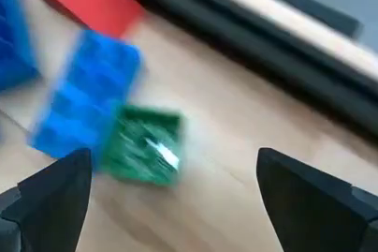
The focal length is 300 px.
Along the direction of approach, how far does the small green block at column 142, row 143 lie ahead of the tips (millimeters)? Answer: Approx. 25 mm.
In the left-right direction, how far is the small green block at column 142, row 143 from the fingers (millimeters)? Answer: It comes to 12 mm to the left.
